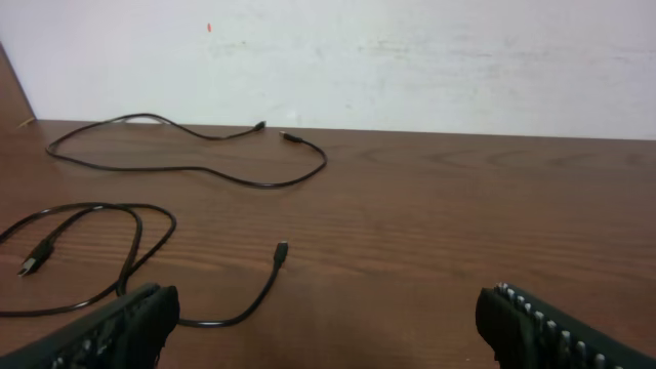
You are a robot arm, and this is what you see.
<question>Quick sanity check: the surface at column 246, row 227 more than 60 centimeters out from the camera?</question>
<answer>No</answer>
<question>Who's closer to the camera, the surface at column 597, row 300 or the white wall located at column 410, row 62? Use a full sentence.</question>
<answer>From the camera's viewpoint, the closer of the surface at column 597, row 300 and the white wall located at column 410, row 62 is the surface at column 597, row 300.</answer>
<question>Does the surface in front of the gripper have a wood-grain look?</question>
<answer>Yes, it is brown with visible wood grain.</answer>
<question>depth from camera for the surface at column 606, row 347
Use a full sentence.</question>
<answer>The range from the camera to the surface at column 606, row 347 is 6.1 centimeters.</answer>
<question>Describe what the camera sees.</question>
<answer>Thin black cables lie in loose loops on a brown wood-grain surface, mostly on the left side. Behind the surface is a plain, pale wall with a few faint marks. The dark tips of a gripper show at the bottom left and bottom right.</answer>
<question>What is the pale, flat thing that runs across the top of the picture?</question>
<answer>It is a white wall.</answer>
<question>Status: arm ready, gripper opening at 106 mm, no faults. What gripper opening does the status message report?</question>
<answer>106 mm</answer>
